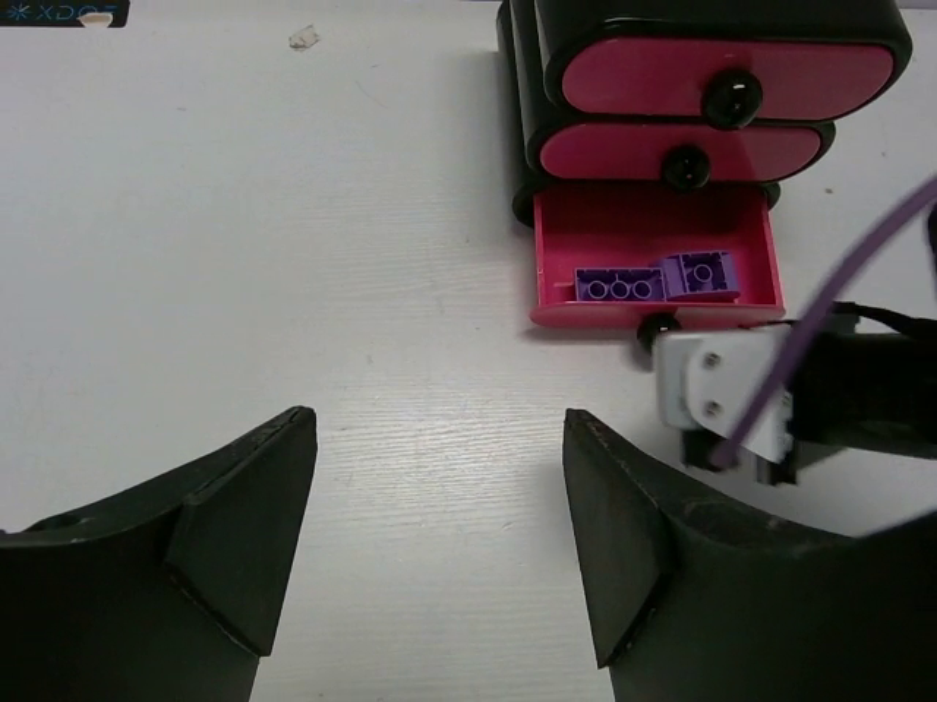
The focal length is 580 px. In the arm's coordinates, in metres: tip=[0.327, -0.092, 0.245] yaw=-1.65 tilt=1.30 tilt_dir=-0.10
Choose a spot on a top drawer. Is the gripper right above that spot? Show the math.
Top drawer: pixel (723, 62)
Going straight down, the gripper lands at: (416, 531)
Gap right in the image: about 0.147 m
Gap up in the image: about 0.215 m
Image right, in the arm's axes = (cos(yaw), sin(yaw)) = (cos(-1.65), sin(-1.65)) = (-0.079, -0.997)
Image up, in the arm's axes = (-sin(yaw), cos(yaw)) = (0.997, -0.079)
Move = gap right * image right + gap up * image up = 0.147 * (-0.079, -0.997) + 0.215 * (0.997, -0.079) = (0.203, -0.164) m
Goal = tip + move = (0.327, -0.092) + (0.203, -0.164) = (0.530, -0.256) m
Length of the move = sqrt(0.203^2 + (-0.164)^2) = 0.261 m
Lined up (within 0.02 m)? 0.261 >= 0.02, so no
